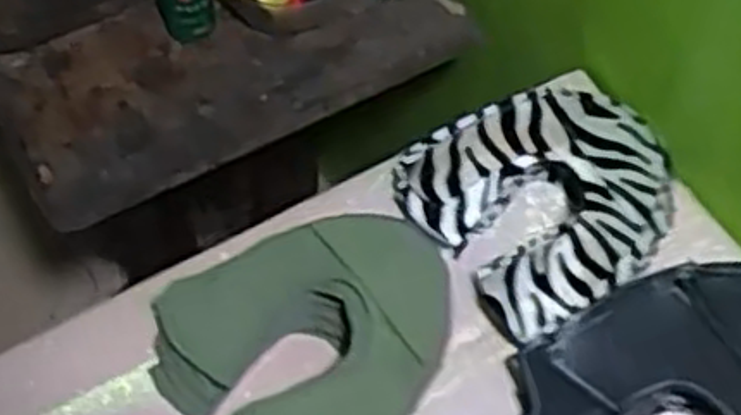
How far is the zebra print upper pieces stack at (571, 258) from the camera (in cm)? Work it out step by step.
Endpoints: (440, 246), (638, 113)
True span ≈ 16.9 cm
Span in pixels = √((638 - 440)² + (246 - 113)²) = 239 px
Focal length ≈ 1090 px
Distance from the camera = focal length · true span / span in pixels = 1090 · 16.9 / 239 = 77.1 cm
